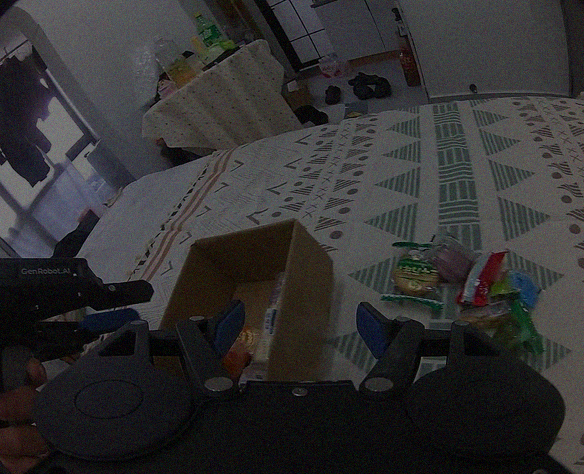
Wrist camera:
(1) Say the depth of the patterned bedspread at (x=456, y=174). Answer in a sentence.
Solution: From the lens, the patterned bedspread at (x=456, y=174) is about 32.6 centimeters away.
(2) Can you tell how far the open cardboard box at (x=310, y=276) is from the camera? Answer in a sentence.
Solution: The open cardboard box at (x=310, y=276) is at a depth of 23.7 centimeters.
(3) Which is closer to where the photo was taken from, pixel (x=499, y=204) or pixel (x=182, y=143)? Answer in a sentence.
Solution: Depth-wise, of pixel (x=499, y=204) and pixel (x=182, y=143), the nearer is pixel (x=499, y=204).
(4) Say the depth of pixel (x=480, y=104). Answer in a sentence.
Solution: The range from the camera to pixel (x=480, y=104) is 38.8 centimeters.
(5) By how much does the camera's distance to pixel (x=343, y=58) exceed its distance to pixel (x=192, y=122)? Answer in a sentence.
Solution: Pixel (x=343, y=58) is farther from the camera than pixel (x=192, y=122) by 131.4 centimeters.
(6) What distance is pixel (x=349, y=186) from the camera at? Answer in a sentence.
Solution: Pixel (x=349, y=186) lies at roughly 41.4 centimeters from the camera.
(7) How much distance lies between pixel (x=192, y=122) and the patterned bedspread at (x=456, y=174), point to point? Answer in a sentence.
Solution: The vector from pixel (x=192, y=122) to the patterned bedspread at (x=456, y=174) has a length of 83.5 centimeters.
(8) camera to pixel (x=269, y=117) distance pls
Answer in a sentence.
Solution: Looking through the camera, pixel (x=269, y=117) is about 85.7 centimeters away.
